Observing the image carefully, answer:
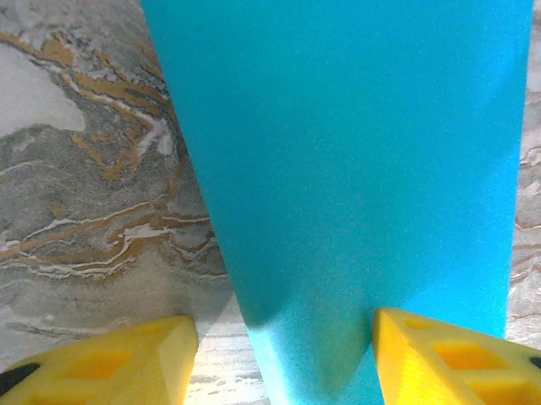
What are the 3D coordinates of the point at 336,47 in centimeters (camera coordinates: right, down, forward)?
(1.3, -3.4, 7.3)

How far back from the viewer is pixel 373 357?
0.104m

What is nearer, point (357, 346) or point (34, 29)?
point (34, 29)

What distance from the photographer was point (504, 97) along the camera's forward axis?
0.088m

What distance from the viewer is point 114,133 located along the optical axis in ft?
0.233

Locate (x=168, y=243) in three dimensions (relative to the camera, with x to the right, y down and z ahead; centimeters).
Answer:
(-2.6, 1.0, 8.2)

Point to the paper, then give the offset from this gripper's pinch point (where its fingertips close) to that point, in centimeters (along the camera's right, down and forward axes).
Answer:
(355, 169), offset (1.9, -4.3, -1.0)

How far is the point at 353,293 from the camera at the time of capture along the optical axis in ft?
0.307

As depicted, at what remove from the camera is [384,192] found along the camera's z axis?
0.087 metres

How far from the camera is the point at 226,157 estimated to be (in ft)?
0.245

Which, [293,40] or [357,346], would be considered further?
[357,346]

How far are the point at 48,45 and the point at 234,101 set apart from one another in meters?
0.037

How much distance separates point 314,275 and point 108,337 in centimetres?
5.2

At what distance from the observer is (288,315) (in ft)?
0.299

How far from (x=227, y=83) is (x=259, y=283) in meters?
0.050

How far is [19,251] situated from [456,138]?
4.38 inches

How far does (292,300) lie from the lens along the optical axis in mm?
90
